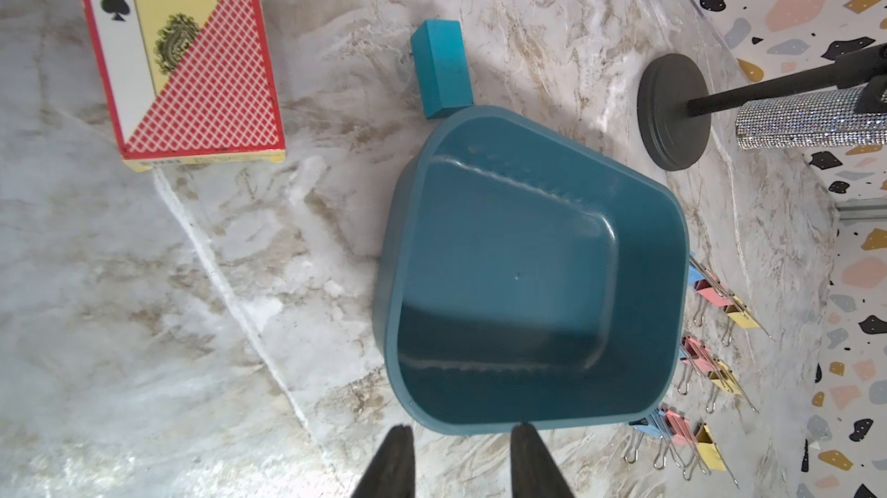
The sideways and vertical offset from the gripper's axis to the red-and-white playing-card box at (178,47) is 128mm to the left and 86mm up.
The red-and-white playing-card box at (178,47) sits 194mm from the gripper's fingertips.
